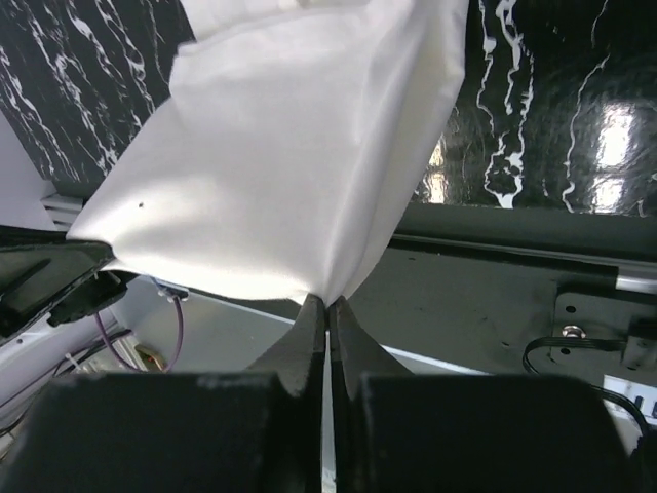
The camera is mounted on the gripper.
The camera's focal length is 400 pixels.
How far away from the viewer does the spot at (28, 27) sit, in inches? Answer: 17.8 inches
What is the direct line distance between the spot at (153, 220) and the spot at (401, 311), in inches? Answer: 9.0 inches
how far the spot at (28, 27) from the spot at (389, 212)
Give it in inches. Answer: 20.4 inches
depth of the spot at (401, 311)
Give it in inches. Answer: 14.6 inches
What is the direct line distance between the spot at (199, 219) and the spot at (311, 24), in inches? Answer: 5.6 inches
